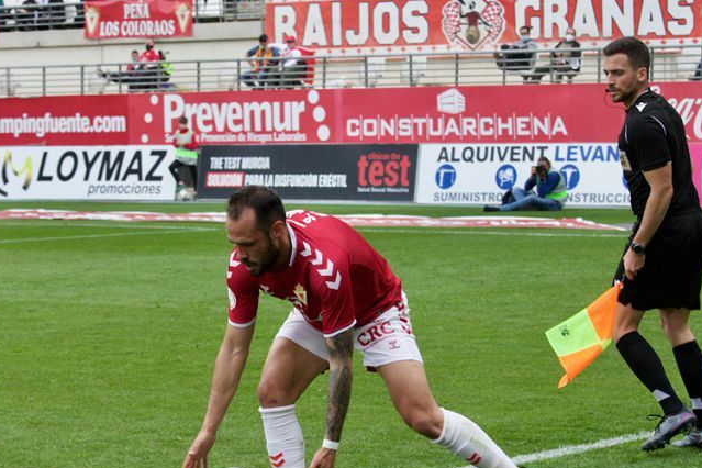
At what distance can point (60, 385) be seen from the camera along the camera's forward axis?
33.1 ft

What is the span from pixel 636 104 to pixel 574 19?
24714 millimetres

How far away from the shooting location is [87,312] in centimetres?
1395

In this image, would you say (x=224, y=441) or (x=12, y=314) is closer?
(x=224, y=441)

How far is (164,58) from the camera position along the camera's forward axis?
35.8m

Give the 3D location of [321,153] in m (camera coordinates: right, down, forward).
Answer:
(-0.59, -1.60, 29.41)

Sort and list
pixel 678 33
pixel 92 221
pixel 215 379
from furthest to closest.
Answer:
1. pixel 678 33
2. pixel 92 221
3. pixel 215 379

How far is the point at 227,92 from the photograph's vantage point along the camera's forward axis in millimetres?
32145

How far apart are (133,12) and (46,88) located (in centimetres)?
327

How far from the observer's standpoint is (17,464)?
7.69 m

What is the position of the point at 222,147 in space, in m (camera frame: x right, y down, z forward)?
(-2.70, -1.81, 31.18)

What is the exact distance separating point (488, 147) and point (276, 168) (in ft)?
15.7

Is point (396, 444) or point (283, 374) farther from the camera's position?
point (396, 444)

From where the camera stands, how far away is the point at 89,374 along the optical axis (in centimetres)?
1050

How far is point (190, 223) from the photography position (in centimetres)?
2505

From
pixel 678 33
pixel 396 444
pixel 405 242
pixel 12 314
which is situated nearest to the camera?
pixel 396 444

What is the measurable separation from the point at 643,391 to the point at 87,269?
9.79 meters

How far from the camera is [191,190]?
30.7 m

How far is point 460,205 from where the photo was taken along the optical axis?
27.5m

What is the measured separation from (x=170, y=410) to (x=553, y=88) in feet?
66.3

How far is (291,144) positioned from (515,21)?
5.84 m

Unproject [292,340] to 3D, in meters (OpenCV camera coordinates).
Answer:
(-0.24, 0.45, 6.22)

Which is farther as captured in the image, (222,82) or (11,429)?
(222,82)
